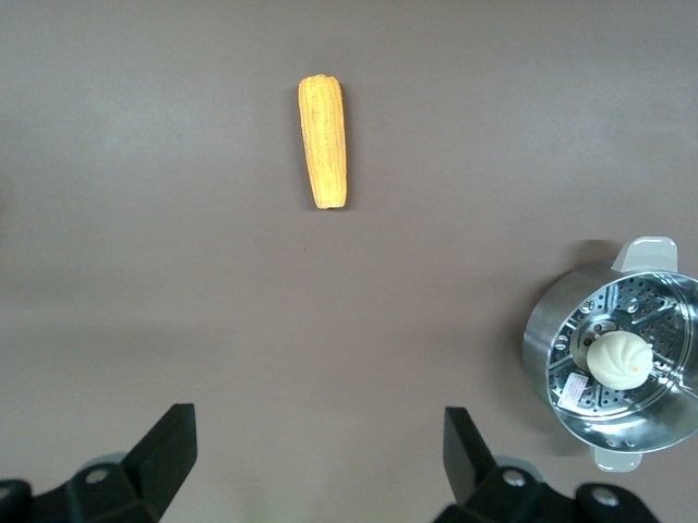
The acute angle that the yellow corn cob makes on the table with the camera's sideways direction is 86°.
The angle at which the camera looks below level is 78°.
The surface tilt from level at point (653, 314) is 7°.
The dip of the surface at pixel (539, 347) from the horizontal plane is 88°.
